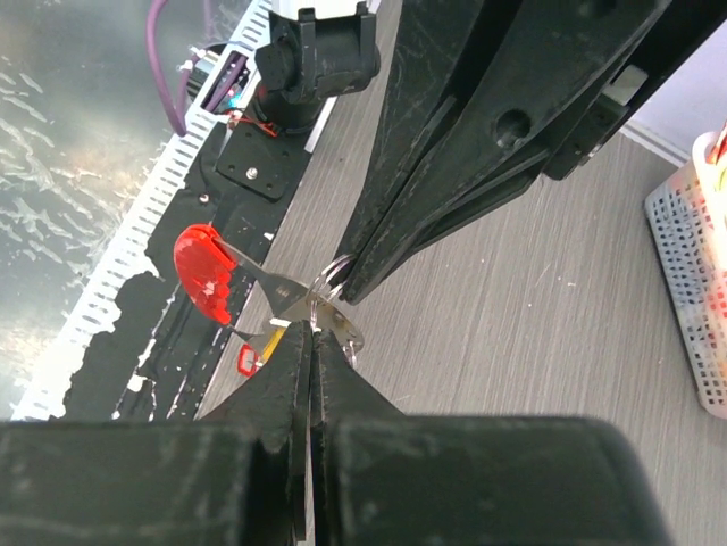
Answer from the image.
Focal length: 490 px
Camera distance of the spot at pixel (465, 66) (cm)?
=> 12.0 cm.
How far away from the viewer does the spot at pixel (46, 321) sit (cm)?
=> 37.9 cm.
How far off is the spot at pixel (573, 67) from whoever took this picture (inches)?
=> 4.1 in.
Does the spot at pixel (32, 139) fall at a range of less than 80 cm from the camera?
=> Yes.
